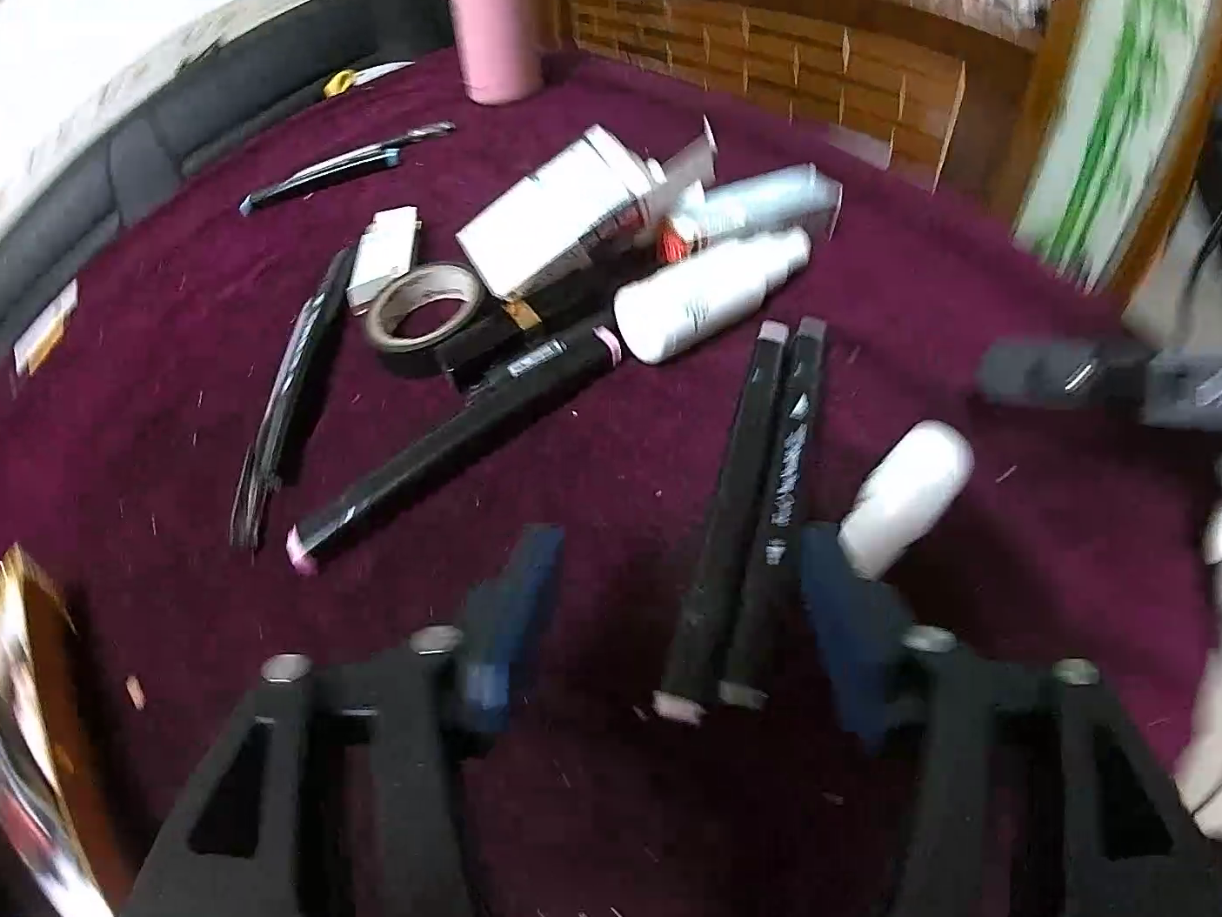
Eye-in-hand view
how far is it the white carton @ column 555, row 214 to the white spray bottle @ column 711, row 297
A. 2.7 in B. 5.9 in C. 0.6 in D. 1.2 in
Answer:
A
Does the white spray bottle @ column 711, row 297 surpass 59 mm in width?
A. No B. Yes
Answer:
A
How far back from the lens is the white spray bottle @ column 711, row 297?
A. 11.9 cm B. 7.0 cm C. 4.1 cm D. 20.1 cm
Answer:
D
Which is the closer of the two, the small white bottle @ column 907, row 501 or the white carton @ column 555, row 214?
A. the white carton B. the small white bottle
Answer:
B
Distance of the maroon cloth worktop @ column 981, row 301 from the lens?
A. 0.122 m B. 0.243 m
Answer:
B
